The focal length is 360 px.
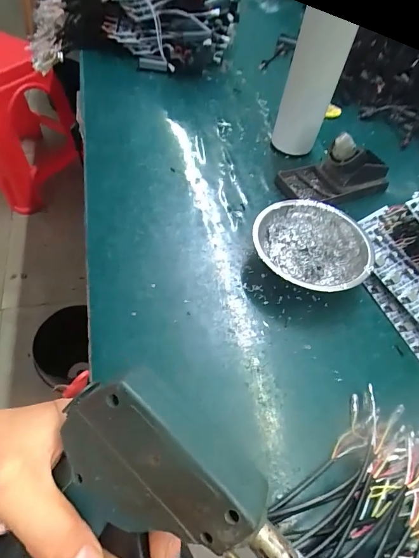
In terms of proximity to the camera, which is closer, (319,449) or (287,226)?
(319,449)

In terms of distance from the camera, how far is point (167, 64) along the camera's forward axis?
591 millimetres

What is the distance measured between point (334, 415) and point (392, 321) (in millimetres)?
127

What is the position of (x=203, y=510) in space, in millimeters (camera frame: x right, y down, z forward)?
(-2, 90, 138)

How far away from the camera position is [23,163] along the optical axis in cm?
121.9

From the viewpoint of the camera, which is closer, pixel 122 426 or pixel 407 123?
pixel 122 426

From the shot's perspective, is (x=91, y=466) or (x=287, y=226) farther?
(x=287, y=226)

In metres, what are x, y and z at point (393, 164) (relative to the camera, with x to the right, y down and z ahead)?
(0.277, -0.172, 0.535)

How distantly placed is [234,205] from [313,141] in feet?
0.589

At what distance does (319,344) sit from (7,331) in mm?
1085

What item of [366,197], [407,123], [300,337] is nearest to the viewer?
[300,337]

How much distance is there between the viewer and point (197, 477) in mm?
138

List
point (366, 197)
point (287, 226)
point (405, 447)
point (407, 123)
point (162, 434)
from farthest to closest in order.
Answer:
point (407, 123), point (366, 197), point (287, 226), point (405, 447), point (162, 434)

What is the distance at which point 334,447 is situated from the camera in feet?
0.969

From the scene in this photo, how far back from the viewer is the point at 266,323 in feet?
1.192

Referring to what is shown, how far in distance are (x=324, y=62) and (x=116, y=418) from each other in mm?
471

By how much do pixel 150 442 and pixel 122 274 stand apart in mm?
254

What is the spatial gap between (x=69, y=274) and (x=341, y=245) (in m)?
0.984

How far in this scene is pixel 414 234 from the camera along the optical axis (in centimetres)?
39.0

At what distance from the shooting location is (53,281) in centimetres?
118.1

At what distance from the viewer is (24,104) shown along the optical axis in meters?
1.317

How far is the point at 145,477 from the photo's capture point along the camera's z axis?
145 millimetres

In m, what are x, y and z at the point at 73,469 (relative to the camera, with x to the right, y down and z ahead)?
(-0.061, 0.086, 0.160)
